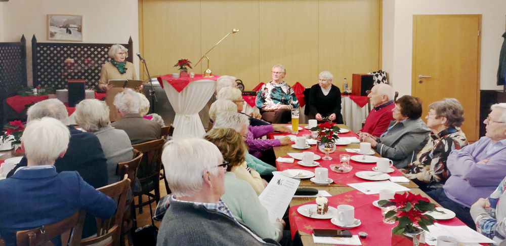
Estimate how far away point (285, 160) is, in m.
3.002
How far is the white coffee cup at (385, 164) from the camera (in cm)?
264.6
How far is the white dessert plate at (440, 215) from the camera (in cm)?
190.0
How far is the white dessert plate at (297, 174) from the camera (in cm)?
258.4
